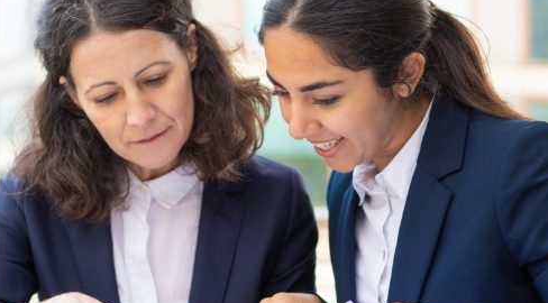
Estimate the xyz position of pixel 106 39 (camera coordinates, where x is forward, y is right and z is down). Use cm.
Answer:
(177, -29, -19)

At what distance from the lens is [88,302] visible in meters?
1.44

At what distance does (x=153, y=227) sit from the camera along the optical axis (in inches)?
77.3

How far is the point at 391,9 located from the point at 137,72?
45 cm

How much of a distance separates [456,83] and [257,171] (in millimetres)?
472

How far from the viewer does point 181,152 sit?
1.99m

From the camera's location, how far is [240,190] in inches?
77.2

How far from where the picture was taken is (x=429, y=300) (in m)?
1.56

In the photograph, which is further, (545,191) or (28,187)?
(28,187)

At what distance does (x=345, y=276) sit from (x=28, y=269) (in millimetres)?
587

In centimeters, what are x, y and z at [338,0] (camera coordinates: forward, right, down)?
(162, 10, -24)

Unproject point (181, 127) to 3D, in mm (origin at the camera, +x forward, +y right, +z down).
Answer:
(1850, -169, -44)

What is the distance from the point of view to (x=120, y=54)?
1.76 m

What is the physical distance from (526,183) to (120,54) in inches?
28.6

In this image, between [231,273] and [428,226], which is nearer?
[428,226]

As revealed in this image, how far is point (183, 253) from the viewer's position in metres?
1.95

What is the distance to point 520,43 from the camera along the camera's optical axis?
44.8ft

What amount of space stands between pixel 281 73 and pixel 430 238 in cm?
35

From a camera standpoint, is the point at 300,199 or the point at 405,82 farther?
the point at 300,199

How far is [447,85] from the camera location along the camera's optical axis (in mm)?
1741

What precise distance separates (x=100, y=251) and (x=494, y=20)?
12105 mm
